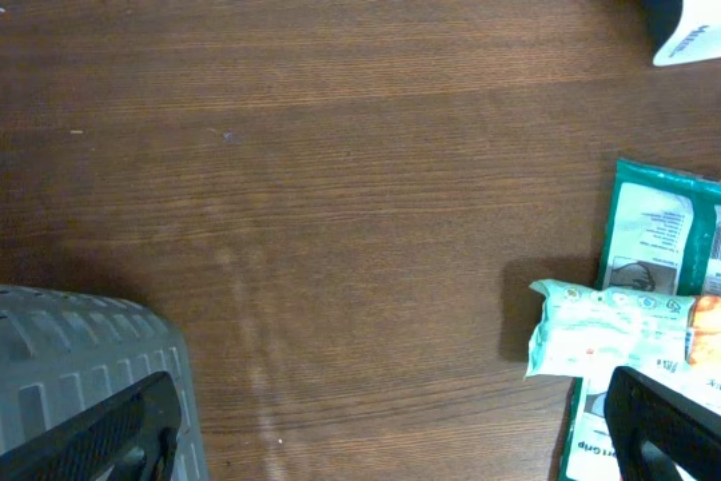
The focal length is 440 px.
Left or right: which direction should I push the mint packet seen at [689, 231] to close its gap with the photo's centre line?
Answer: left
In OpenGL-style texture coordinates with v = 0 at the bottom of the image, which has the greater v, the mint packet seen at [689, 231] or the white barcode scanner seen at [701, 28]?
Answer: the white barcode scanner
If your eyes travel down the frame, which of the white barcode scanner seen at [701, 28] or the mint packet seen at [689, 231] is the final one they meet?
Answer: the mint packet
